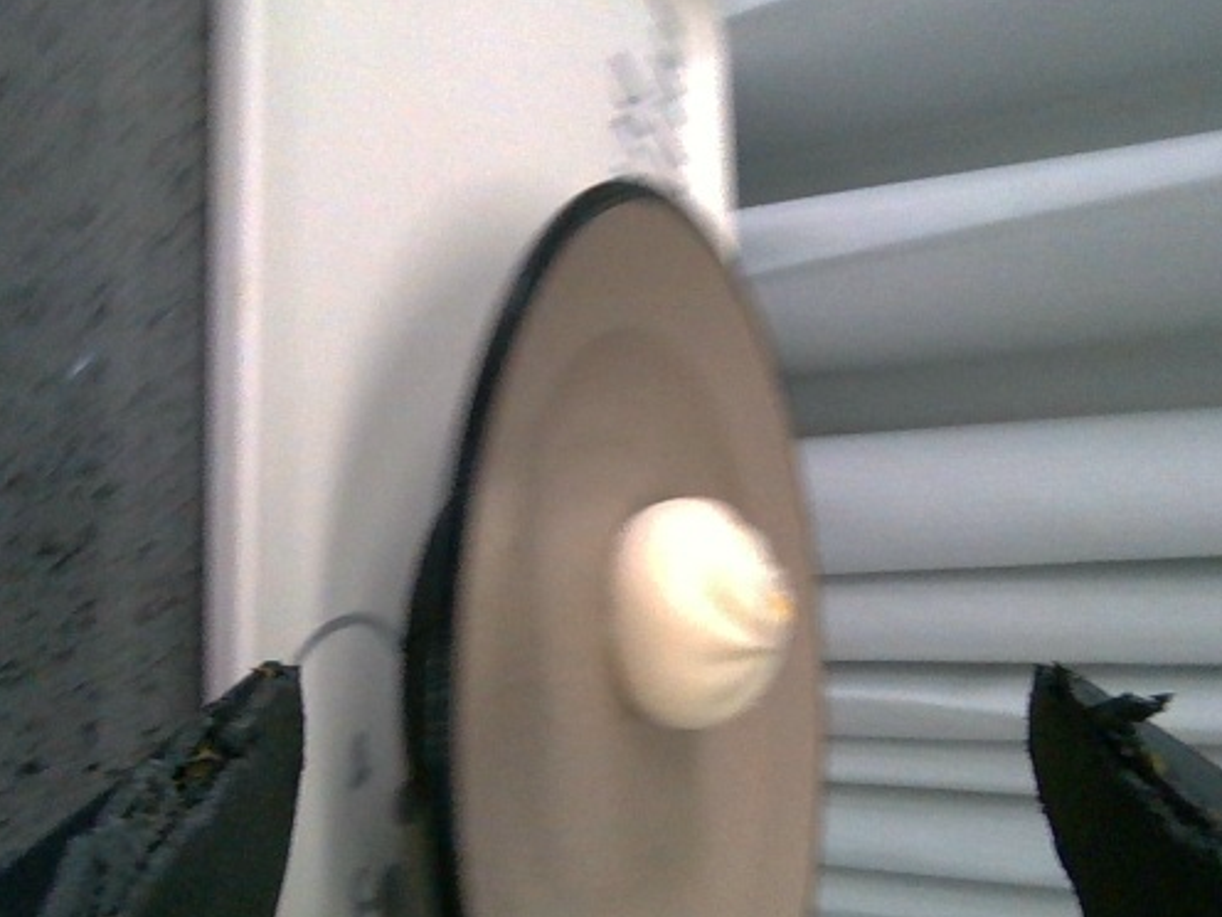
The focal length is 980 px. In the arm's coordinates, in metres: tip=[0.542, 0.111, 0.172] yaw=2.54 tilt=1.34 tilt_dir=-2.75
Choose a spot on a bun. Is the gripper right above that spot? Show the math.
Bun: at (700, 612)
Going straight down, the gripper lands at: (10, 741)
Error right in the picture ≈ 0.124 m
Error up in the picture ≈ 0.047 m
Picture right, in the arm's axes = (cos(yaw), sin(yaw)) = (cos(2.54), sin(2.54)) = (-0.824, 0.566)
Picture up, in the arm's axes = (-sin(yaw), cos(yaw)) = (-0.566, -0.824)
Move = error right · picture right + error up · picture up = 0.124 · (-0.824, 0.566) + 0.047 · (-0.566, -0.824) = (-0.129, 0.031) m
New position = tip + move = (0.542, 0.111) + (-0.129, 0.031) = (0.413, 0.142) m
Distance to move = √((-0.129)² + 0.031²) = 0.133 m
Lined up (within 0.02 m)? 0.133 ≥ 0.02, so no
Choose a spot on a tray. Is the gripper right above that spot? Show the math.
Tray: at (395, 240)
Going straight down, the gripper lands at: (10, 741)
Error right in the picture ≈ 0.053 m
Error up in the picture ≈ 0.117 m
Picture right, in the arm's axes = (cos(yaw), sin(yaw)) = (cos(2.54), sin(2.54)) = (-0.824, 0.566)
Picture up, in the arm's axes = (-sin(yaw), cos(yaw)) = (-0.566, -0.824)
Move = error right · picture right + error up · picture up = 0.053 · (-0.824, 0.566) + 0.117 · (-0.566, -0.824) = (-0.110, -0.066) m
New position = tip + move = (0.542, 0.111) + (-0.110, -0.066) = (0.432, 0.045) m
Distance to move = √((-0.110)² + (-0.066)²) = 0.128 m
Lined up (within 0.02 m)? 0.128 ≥ 0.02, so no
